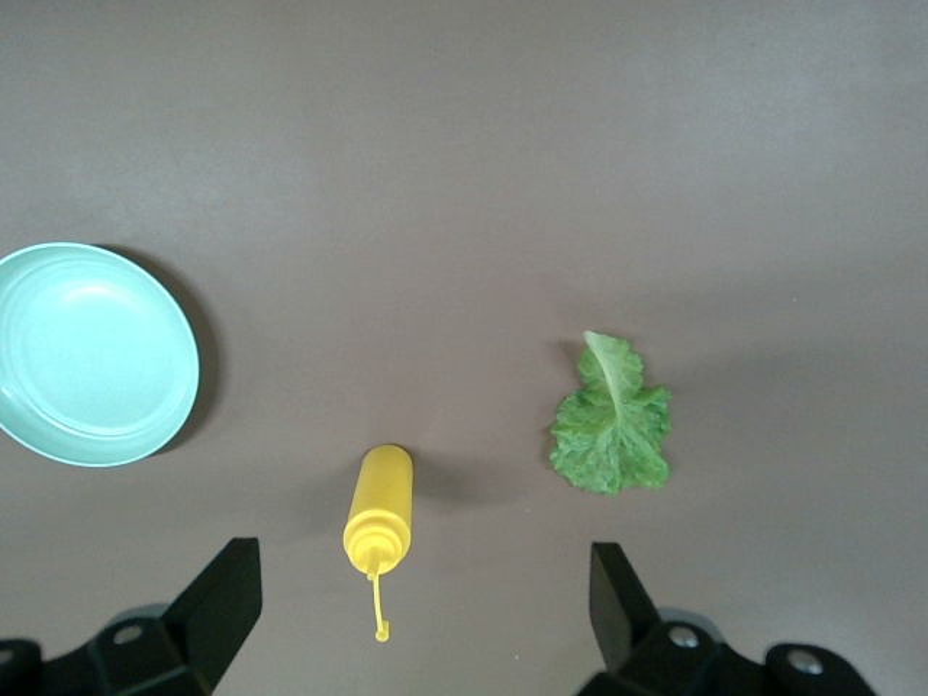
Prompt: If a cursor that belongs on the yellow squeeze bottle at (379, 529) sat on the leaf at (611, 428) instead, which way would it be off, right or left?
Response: Right

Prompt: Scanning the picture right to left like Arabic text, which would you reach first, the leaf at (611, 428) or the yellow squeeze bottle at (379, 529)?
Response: The leaf

